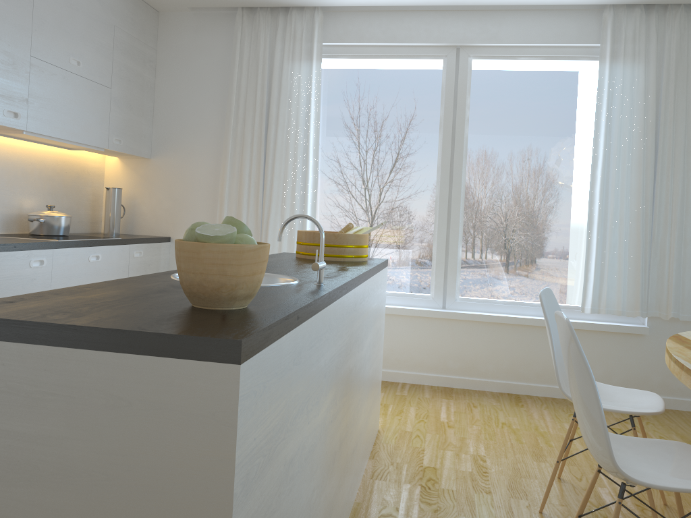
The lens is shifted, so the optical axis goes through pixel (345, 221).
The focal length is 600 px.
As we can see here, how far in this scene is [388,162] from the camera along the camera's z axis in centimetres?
446

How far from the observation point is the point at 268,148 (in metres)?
4.41

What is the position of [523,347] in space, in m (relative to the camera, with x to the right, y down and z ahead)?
(1.25, 0.89, 4.19)

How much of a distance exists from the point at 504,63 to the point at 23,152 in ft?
10.9

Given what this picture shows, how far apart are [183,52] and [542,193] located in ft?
9.57

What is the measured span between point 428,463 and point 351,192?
216 centimetres

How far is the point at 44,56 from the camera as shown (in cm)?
341

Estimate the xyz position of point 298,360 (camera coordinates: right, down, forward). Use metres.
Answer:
(-0.11, 0.32, 1.36)

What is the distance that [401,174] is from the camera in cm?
444

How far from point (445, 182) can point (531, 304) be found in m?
1.07

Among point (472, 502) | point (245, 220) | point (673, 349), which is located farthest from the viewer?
point (245, 220)

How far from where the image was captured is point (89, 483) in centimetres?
101

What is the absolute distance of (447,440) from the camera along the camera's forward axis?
10.6 ft

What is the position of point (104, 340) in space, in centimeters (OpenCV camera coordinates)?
(-41, 20, 101)

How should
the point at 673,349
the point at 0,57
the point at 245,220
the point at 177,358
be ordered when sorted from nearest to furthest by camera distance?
1. the point at 177,358
2. the point at 673,349
3. the point at 0,57
4. the point at 245,220

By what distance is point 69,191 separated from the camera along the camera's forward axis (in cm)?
432

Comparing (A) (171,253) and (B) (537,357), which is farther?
(A) (171,253)

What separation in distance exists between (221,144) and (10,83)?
1649mm

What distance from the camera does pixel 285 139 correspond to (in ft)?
14.5

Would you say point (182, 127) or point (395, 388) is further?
point (182, 127)

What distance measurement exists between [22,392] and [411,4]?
3819 millimetres

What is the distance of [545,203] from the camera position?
427cm

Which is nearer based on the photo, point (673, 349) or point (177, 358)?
point (177, 358)
